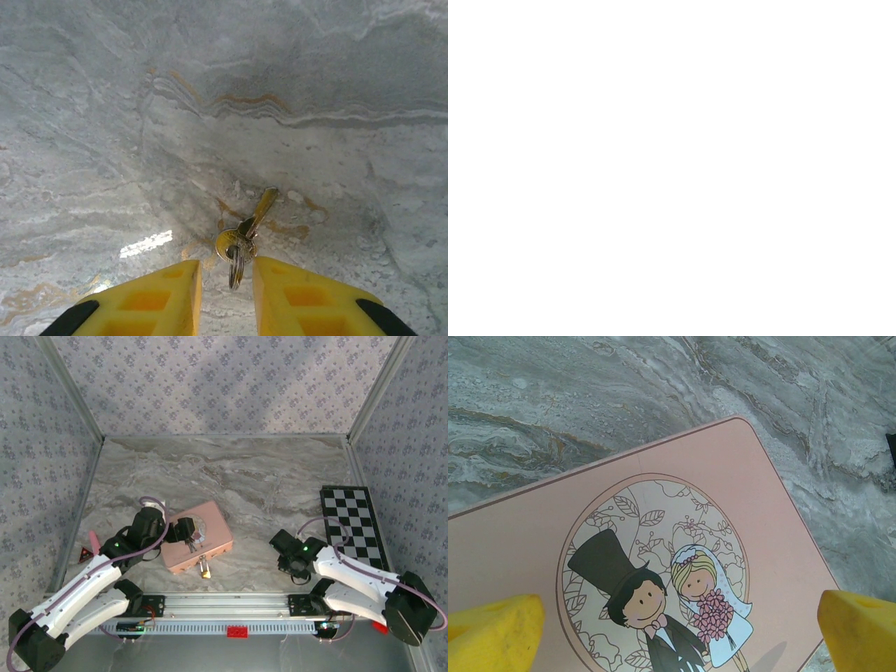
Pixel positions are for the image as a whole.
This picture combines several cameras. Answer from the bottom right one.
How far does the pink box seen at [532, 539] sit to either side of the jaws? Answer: 7.0cm left
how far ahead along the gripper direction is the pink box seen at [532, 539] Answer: 4.0cm
